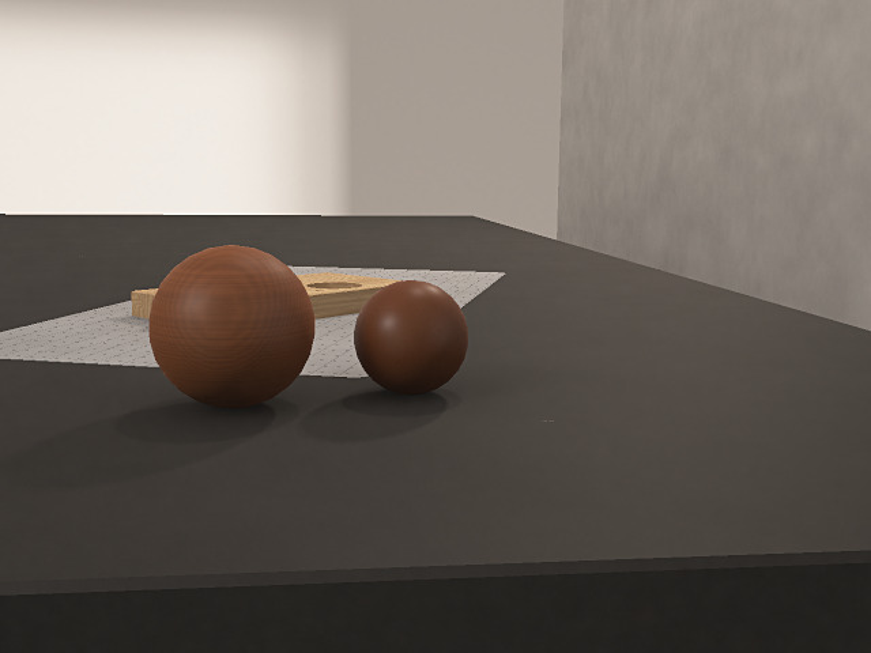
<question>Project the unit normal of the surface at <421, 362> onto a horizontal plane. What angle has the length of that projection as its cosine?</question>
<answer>15°</answer>
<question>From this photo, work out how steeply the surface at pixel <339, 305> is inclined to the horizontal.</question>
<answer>90°</answer>
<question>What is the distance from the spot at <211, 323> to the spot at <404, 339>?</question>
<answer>68 millimetres</answer>
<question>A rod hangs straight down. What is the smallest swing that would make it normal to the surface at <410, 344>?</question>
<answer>88°</answer>
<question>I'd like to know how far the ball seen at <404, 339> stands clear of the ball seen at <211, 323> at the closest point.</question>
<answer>16 millimetres</answer>
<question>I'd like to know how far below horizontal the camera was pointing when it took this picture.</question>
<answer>9°</answer>
